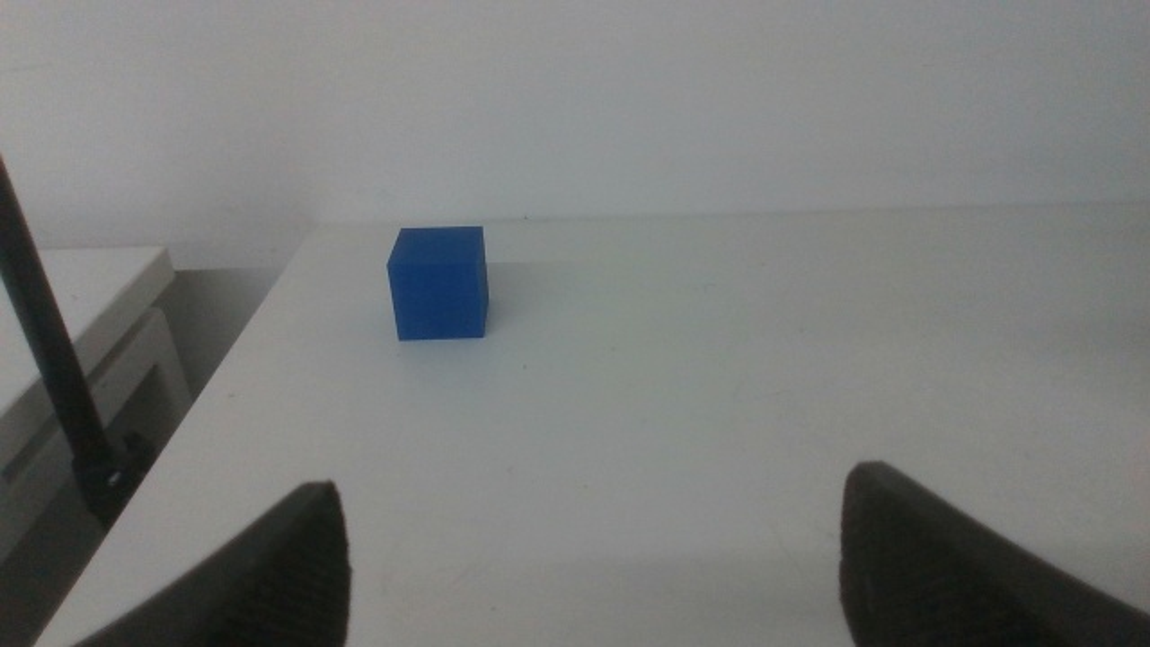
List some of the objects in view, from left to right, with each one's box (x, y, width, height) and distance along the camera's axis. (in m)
1. black metal pole: [0, 158, 140, 369], 0.476 m
2. blue cube: [388, 226, 101, 114], 0.469 m

